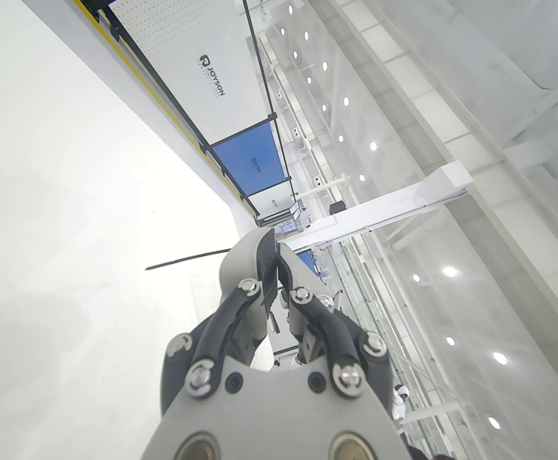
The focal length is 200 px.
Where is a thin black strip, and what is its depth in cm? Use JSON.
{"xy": [270, 117], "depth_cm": 220.4}
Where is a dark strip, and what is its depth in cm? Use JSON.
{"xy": [165, 264], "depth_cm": 32.5}
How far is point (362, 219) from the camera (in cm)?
293.4
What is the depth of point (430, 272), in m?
3.39
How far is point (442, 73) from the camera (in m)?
2.30
